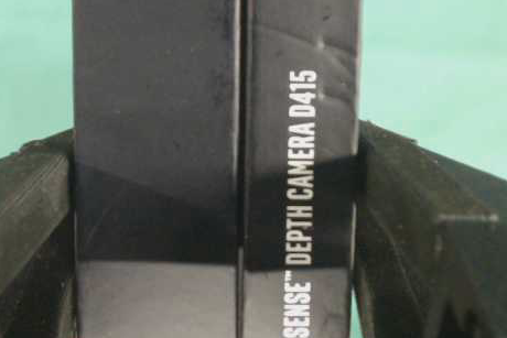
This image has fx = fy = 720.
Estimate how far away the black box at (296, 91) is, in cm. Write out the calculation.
Actual span ≈ 1.7 cm
Edge pixels: (246, 90), (356, 94)
Span in the image = √((356 - 246)² + (94 - 90)²) = 110 px
Distance = focal length × actual span / span in the image = 720 × 1.7 / 110 = 11.1 cm
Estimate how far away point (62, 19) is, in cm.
45.8
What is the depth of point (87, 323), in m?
0.116
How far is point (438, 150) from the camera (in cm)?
46.5
